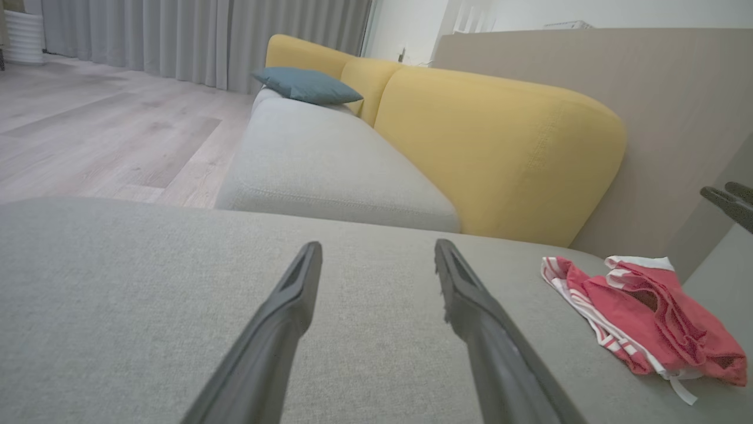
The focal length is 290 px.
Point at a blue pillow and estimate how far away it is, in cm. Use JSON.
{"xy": [307, 86], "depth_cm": 150.7}
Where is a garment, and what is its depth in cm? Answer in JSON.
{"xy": [655, 327], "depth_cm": 31.2}
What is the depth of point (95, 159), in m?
1.110
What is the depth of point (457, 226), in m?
0.734
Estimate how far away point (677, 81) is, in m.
0.611
